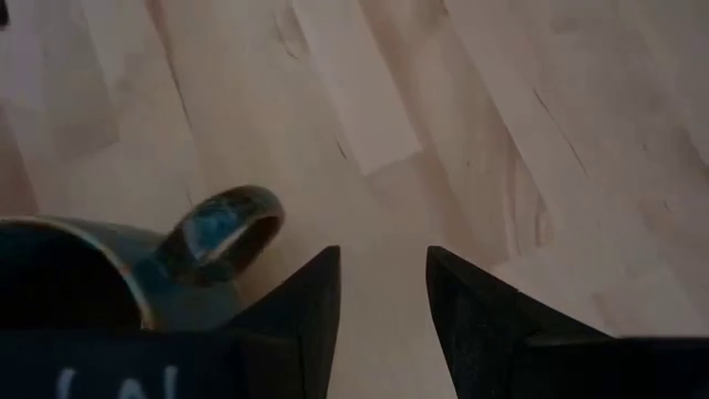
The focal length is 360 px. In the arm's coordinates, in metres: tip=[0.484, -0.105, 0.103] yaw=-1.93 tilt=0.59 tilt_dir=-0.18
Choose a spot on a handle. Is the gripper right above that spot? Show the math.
Handle: pixel (225, 232)
Where the gripper would land: (396, 276)
Offset right in the image ≈ -0.053 m
Offset up in the image ≈ 0.011 m
Image right, in the arm's axes = (cos(yaw), sin(yaw)) = (cos(-1.93), sin(-1.93)) = (-0.352, -0.936)
Image up, in the arm's axes = (-sin(yaw), cos(yaw)) = (0.936, -0.352)
Move = offset right · image right + offset up · image up = -0.053 · (-0.352, -0.936) + 0.011 · (0.936, -0.352) = (0.029, 0.046) m
Target = tip + move = (0.484, -0.105) + (0.029, 0.046) = (0.513, -0.059) m
Distance to move = √(0.029² + 0.046²) = 0.054 m
Lined up (within 0.02 m)? 0.054 ≥ 0.02, so no
